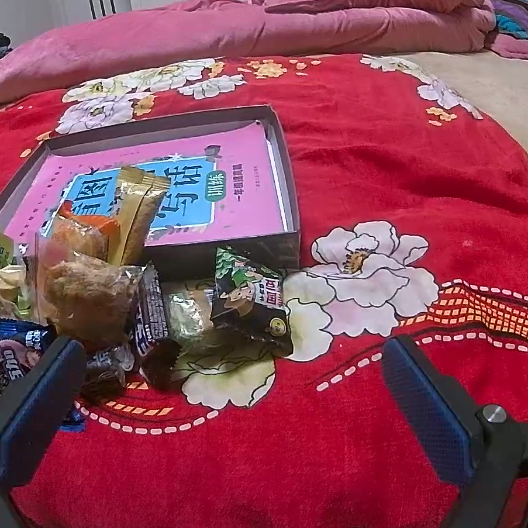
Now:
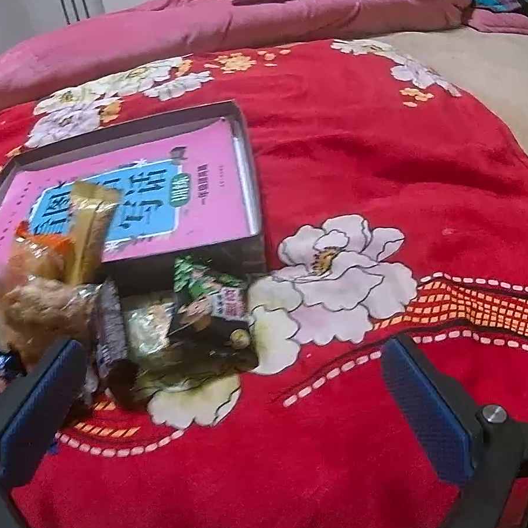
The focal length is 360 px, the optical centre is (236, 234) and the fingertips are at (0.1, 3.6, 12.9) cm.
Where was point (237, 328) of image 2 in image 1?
[276, 317]
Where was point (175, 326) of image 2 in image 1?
[218, 310]
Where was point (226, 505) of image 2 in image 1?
[255, 485]
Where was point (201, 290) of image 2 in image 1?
[244, 278]
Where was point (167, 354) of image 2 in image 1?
[206, 337]
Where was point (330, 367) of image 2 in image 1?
[360, 357]
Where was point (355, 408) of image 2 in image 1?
[382, 396]
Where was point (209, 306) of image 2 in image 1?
[251, 293]
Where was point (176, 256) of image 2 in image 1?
[217, 246]
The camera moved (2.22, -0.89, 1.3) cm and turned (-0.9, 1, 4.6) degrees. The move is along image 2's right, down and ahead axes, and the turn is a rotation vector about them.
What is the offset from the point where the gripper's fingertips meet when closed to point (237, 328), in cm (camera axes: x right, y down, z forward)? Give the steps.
Same point in image 1: (276, 317)
Lens distortion: small
With the camera's turn undone = (276, 317) rotated by (0.9, -1, -4.6) degrees = (276, 308)
Shift in x = 276 - 237 = 39 px
Pixels from centre = 276 - 236 = 40 px
Depth = (focal length * move right - pixels from centre * move ahead) / shift = (360 * 2.22 - 40 * 1.3) / 39 = (799.2 - 52) / 39 = 747.2 / 39 = 19.2 cm
Right of the camera = (x - centre x) * depth / focal length = (237 - 236) * 19.2 / 360 = 0.1 cm
Down from the camera = (y - centre y) * depth / focal length = (328 - 234) * 19.2 / 360 = 5.0 cm
From the fingertips = (right, down, depth) - fingertips = (0.1, 5.0, 19.2) - (0.1, 3.6, 12.9) = (0.0, 1.4, 6.3) cm
Between the fingers? no
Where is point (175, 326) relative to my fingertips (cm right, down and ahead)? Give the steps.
Same point in image 1: (218, 310)
Lens distortion: small
With the camera's turn undone = (218, 310) rotated by (0.9, -1, -4.6) degrees = (218, 306)
Shift in x = 218 - 175 = 43 px
Pixels from centre = 218 - 236 = -18 px
Depth = (focal length * move right - pixels from centre * move ahead) / shift = (360 * 2.22 - (-18) * 1.3) / 43 = (799.2 - (-23.4)) / 43 = 822.6 / 43 = 19.1 cm
Right of the camera ~ -3.4 cm
Down from the camera ~ 5.0 cm
From the fingertips = (right, down, depth) - fingertips = (-3.4, 5.0, 19.1) - (0.1, 3.6, 12.9) = (-3.5, 1.4, 6.2) cm
Between the fingers? no
